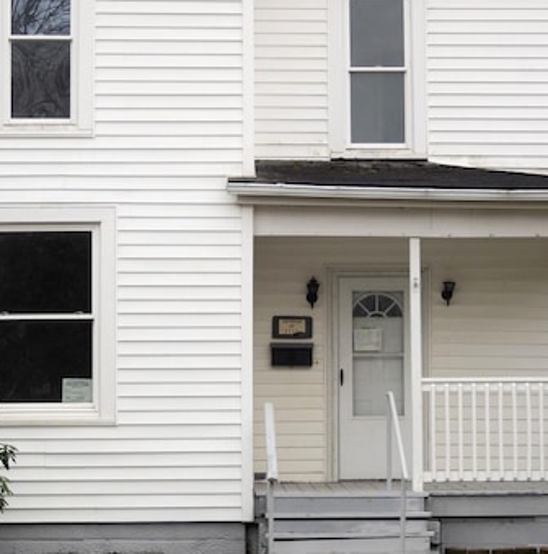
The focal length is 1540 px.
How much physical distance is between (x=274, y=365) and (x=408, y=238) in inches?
76.3

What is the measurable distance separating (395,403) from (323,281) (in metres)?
1.46

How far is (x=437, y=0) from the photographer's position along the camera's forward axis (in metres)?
15.8

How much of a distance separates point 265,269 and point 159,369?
2.01 m

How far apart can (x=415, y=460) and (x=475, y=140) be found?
3574mm

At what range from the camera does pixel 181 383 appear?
14.1 m

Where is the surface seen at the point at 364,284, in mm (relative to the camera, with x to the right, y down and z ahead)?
(929, 74, 15854)

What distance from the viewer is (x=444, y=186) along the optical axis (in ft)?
46.2

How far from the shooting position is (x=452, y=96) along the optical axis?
15.8 metres

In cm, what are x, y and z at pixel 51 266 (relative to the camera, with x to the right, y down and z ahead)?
(-207, -10, 1420)

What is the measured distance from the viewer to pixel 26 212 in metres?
14.1

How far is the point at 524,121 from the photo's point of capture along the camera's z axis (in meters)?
15.8

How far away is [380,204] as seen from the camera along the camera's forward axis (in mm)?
14149

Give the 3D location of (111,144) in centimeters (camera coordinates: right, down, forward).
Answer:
(-151, -123, 1420)

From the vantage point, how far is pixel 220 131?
1426 cm

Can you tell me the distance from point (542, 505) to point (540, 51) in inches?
185

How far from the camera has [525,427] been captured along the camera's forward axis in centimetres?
1558

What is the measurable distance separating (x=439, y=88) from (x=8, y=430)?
18.4ft
